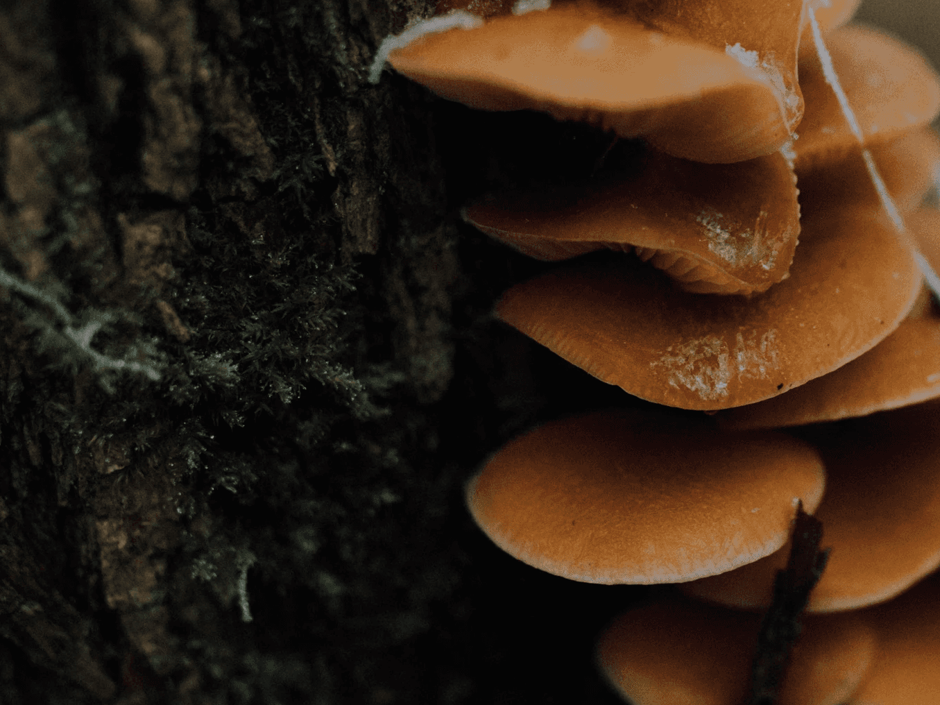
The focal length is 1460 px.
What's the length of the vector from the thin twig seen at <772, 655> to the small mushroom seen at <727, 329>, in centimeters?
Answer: Approximately 3.4 cm.
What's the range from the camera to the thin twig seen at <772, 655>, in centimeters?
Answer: Approximately 14.9 cm.
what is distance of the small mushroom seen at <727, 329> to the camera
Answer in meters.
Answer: Approximately 0.144 m.
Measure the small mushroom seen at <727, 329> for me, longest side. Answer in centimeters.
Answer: Approximately 4.0 cm.
